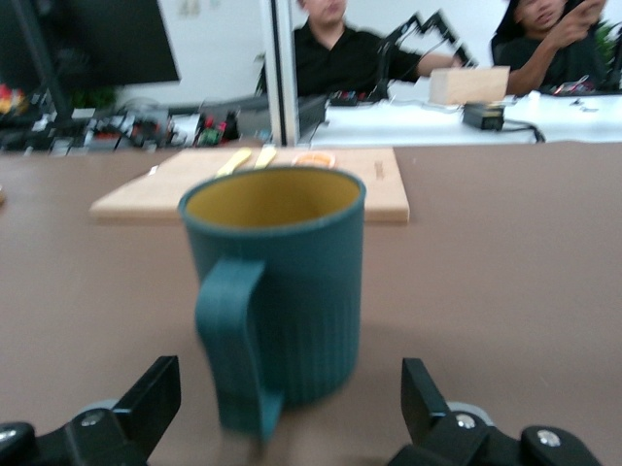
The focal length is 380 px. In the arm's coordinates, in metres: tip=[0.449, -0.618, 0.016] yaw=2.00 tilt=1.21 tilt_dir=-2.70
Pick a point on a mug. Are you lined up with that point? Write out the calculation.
Mug: pixel (283, 290)
Where the gripper would land if it went straight down: (290, 379)
Error right in the picture ≈ 0.000 m
Error up in the picture ≈ -0.001 m
Picture right, in the arm's axes = (cos(yaw), sin(yaw)) = (cos(2.00), sin(2.00)) = (-0.416, 0.909)
Picture up, in the arm's axes = (-sin(yaw), cos(yaw)) = (-0.909, -0.416)
Move = error right · picture right + error up · picture up = 0.000 · (-0.416, 0.909) + (-0.001) · (-0.909, -0.416) = (0.001, 0.000) m
New position = tip + move = (0.449, -0.618) + (0.001, 0.000) = (0.450, -0.618) m
Distance to move = √(0.001² + 0.000²) = 0.001 m
Lined up (within 0.02 m)? 0.001 < 0.02, so yes
